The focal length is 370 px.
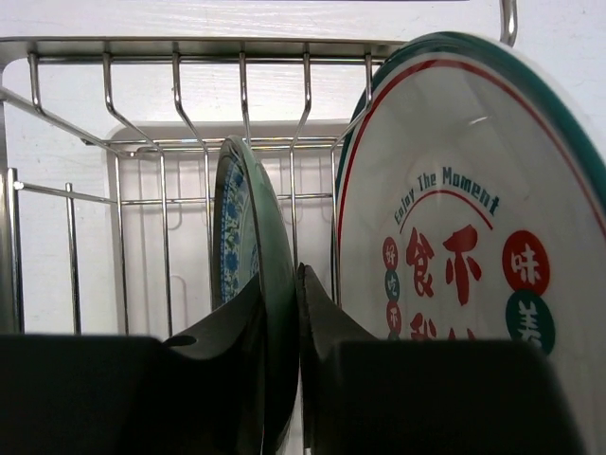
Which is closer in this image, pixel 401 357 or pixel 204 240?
pixel 401 357

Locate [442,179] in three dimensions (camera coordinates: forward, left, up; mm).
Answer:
(139, -52, 20)

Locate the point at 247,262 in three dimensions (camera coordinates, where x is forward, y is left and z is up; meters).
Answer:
(0.209, 0.031, -0.016)

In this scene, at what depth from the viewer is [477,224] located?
4.72 inches

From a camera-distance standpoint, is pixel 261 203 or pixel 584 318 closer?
pixel 584 318

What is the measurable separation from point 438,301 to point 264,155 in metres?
0.167

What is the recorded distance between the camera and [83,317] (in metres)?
0.262

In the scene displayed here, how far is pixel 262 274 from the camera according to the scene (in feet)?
0.356

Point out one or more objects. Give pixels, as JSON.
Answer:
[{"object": "rack", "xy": [142, 141]}]

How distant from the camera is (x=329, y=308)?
9.8 centimetres

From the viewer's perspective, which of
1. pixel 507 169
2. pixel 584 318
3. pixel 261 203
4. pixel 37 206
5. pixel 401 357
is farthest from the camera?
pixel 37 206

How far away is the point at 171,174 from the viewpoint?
0.259m

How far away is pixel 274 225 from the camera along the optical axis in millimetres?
119

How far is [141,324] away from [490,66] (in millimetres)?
263

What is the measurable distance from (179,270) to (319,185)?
4.61 inches

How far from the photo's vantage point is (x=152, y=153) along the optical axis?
0.256 m

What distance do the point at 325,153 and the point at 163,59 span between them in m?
0.152

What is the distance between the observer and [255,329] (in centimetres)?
8.9
